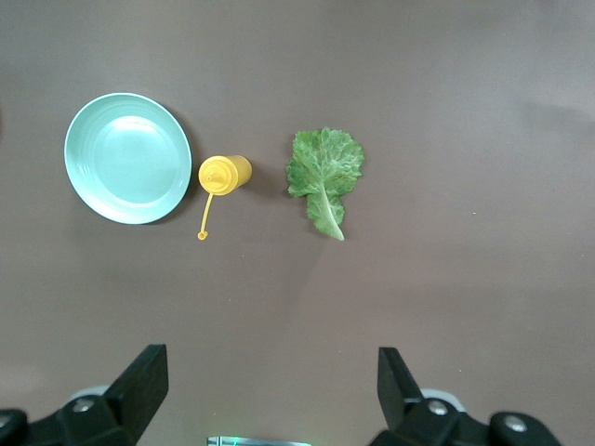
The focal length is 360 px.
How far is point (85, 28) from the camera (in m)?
0.537
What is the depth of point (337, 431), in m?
0.665
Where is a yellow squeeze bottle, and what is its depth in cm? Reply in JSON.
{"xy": [221, 174], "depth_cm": 42.1}
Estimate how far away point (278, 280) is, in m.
0.608
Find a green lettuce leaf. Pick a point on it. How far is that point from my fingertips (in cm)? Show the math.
Where the fingertips would meet: pixel (276, 355), depth ~ 16.4 cm
Green lettuce leaf: pixel (325, 163), depth ~ 54.8 cm
Forward = object depth - fingertip depth = 54.8 - 16.4 = 38.4 cm
Right of the fingertips ~ 5.0 cm
Down from the fingertips ~ -15.3 cm
Total distance = sqrt(forward**2 + right**2 + down**2) = sqrt(38.4**2 + 5.0**2 + (-15.3)**2) = 41.6 cm
